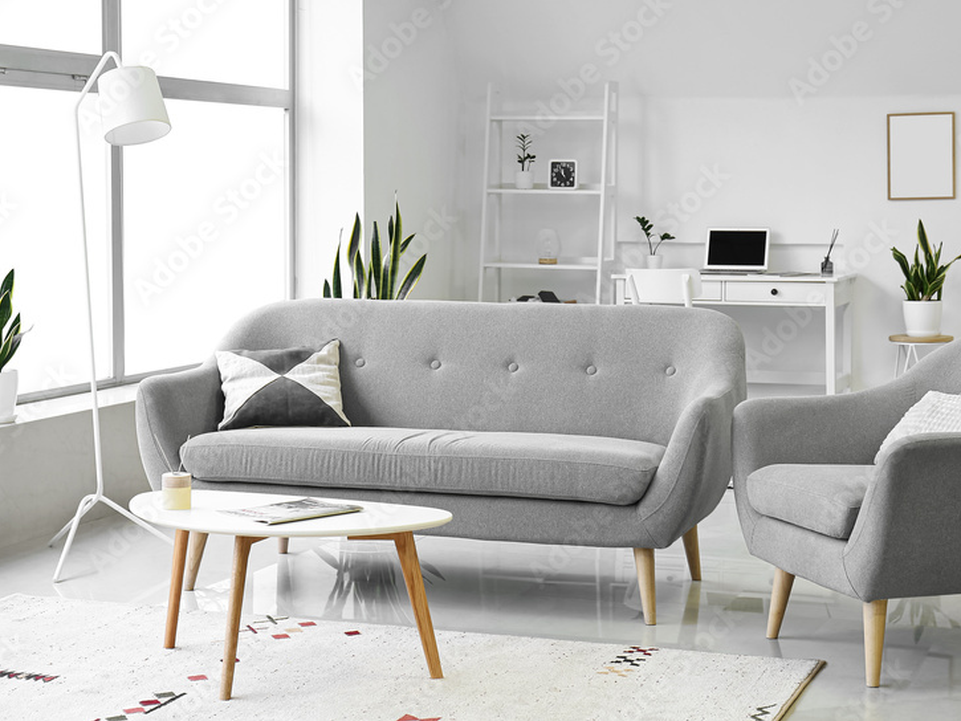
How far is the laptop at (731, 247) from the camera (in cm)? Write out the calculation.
Opposite edges: (705, 250), (769, 250)
True size ≈ 34.2 cm
Size in the image = 769 − 705 = 64 px
Focal length ≈ 1290 px
Depth = focal length × true size ÷ size in the image = 1290 × 34.2 ÷ 64 = 689.3 cm
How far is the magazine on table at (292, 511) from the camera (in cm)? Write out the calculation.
Opposite edges: (222, 512), (362, 509)
True size ≈ 32.0 cm
Size in the image = √((362 − 222)² + (512 − 509)²) = 140 px
Depth = focal length × true size ÷ size in the image = 1290 × 32.0 ÷ 140 = 294.9 cm
